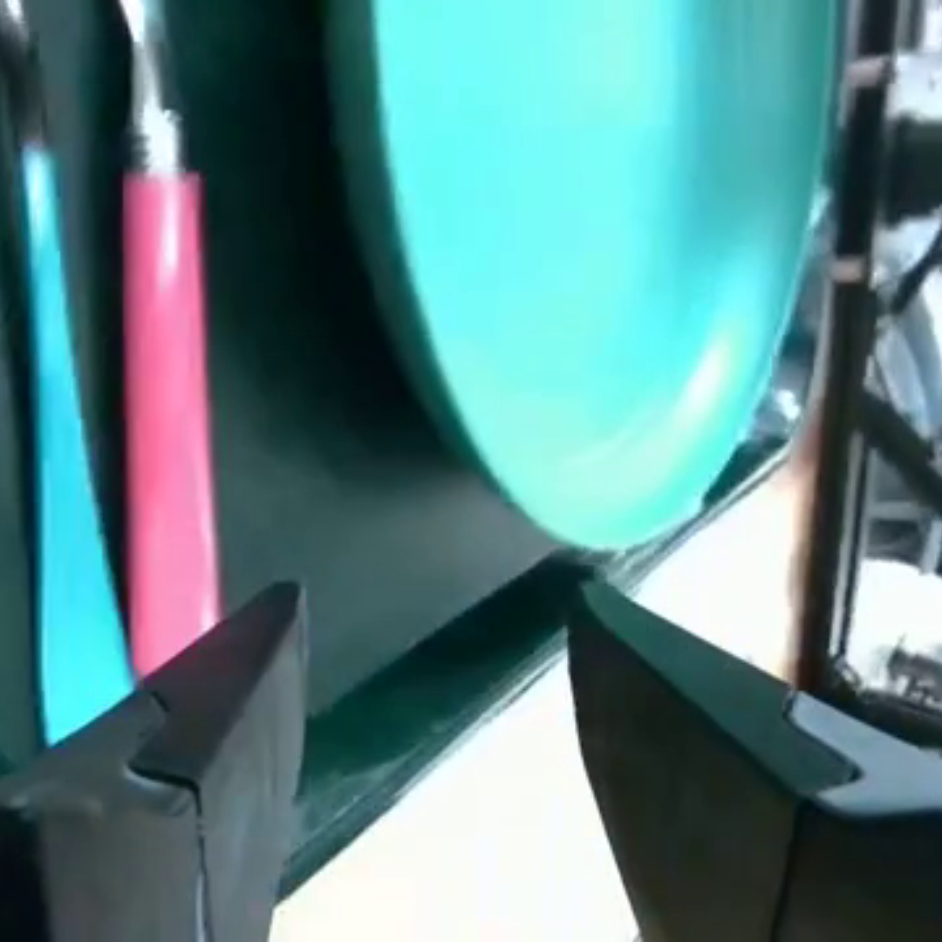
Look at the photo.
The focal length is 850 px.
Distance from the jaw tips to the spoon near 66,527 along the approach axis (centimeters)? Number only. 3.5
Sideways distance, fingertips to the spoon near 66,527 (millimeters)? 63 left
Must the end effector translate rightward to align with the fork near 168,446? No
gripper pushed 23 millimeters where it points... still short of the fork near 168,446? Yes
